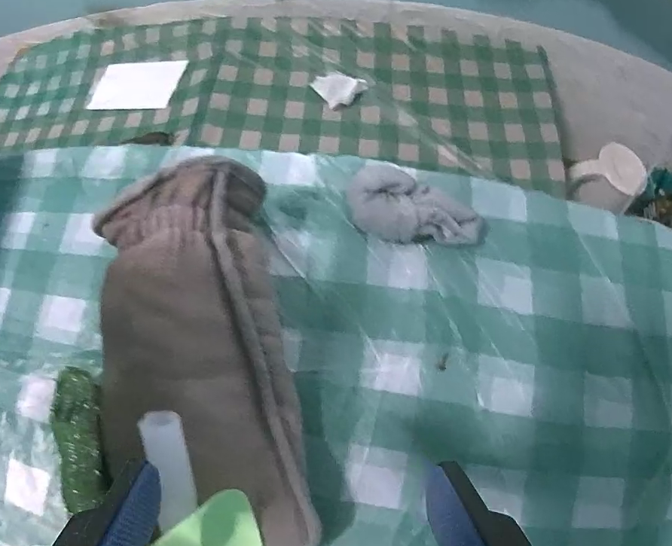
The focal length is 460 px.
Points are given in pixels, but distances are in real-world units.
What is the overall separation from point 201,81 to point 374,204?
0.619m

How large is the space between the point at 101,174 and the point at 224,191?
0.137 metres

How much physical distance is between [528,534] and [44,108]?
1028 millimetres

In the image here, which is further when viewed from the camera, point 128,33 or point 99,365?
point 128,33

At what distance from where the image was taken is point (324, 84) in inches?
28.26

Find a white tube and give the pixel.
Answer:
[170,465]

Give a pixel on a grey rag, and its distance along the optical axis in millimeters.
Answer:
[410, 205], 241 millimeters

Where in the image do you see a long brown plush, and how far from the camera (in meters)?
(191, 330), 0.195 meters

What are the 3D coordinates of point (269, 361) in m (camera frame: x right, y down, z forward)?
(-0.031, 0.041, 0.212)

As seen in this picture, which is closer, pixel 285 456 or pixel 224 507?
pixel 224 507

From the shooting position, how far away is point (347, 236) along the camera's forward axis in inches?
10.55

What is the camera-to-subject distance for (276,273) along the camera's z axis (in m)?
0.262

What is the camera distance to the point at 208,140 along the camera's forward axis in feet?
2.235

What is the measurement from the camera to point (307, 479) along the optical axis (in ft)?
0.726

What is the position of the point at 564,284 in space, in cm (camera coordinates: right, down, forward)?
(13.7, 0.2, 25.4)

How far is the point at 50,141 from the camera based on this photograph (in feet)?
2.455

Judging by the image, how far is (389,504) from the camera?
216mm

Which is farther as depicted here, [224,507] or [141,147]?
[141,147]

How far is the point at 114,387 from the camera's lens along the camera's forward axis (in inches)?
7.54

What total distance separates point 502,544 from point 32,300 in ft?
0.991
